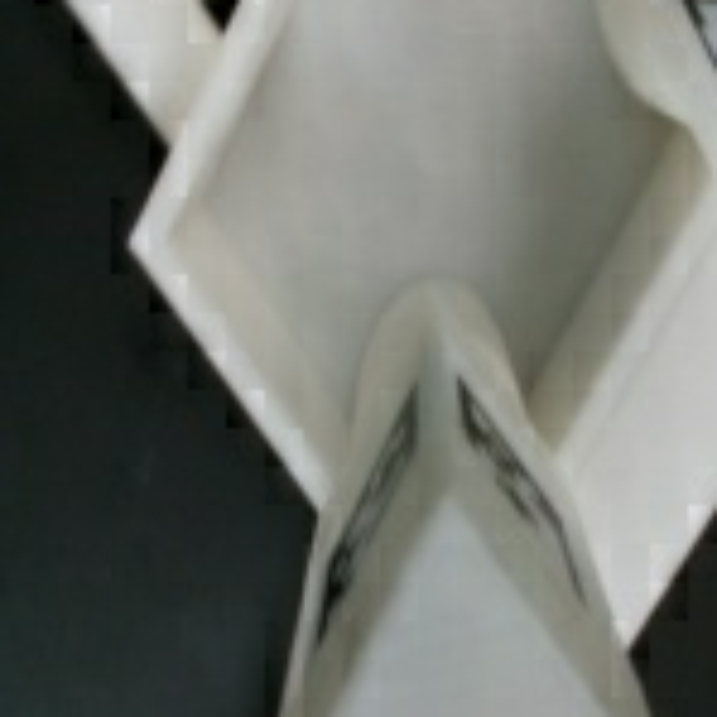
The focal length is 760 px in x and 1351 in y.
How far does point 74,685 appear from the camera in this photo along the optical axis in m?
0.172

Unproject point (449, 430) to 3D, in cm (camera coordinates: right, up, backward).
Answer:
(1.0, -0.4, -8.3)

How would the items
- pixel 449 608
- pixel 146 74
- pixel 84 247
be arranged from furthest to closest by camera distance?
pixel 84 247 → pixel 146 74 → pixel 449 608

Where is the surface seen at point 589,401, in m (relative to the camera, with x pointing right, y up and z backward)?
(0.040, -0.004, -0.128)

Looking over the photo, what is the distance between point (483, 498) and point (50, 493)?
0.119 meters

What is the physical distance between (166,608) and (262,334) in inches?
1.89

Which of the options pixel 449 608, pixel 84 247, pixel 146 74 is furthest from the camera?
pixel 84 247

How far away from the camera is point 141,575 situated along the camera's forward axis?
0.549ft

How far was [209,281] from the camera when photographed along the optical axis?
0.442ft

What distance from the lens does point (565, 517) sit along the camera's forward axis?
108 mm

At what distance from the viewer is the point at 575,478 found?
130 mm

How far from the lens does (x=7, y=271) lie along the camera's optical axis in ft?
0.524

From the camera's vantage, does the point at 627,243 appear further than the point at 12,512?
No

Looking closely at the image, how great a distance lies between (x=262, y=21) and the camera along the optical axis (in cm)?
12.4

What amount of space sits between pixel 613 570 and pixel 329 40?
0.251ft

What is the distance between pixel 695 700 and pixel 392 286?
3.43 inches

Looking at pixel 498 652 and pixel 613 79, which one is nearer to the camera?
pixel 498 652

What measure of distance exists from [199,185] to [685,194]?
0.085m

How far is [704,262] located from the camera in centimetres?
12.3

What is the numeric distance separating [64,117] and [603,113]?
10.4 cm

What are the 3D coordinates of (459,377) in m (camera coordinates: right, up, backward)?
(0.014, -0.001, -0.105)

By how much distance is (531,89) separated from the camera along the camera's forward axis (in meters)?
0.146

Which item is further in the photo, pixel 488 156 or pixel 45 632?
pixel 45 632
